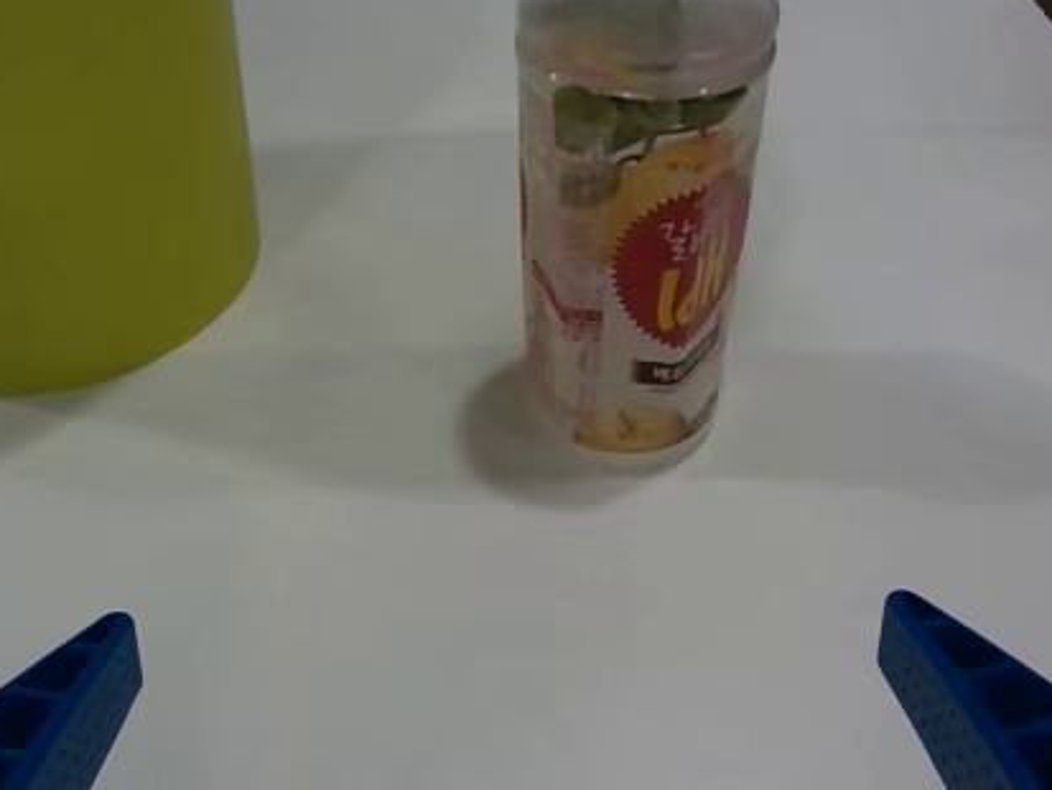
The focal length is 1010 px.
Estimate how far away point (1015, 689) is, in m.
0.12
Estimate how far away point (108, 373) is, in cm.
37.2
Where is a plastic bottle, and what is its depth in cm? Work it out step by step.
Pixel: (648, 115)
Opposite edges: (518, 98), (765, 98)
Span in pixels = 765 − 518 = 247 px
Real span ≈ 6.4 cm
Distance = focal length × real span / span in pixels = 1010 × 6.4 / 247 = 26.2 cm
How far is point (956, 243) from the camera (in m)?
0.42
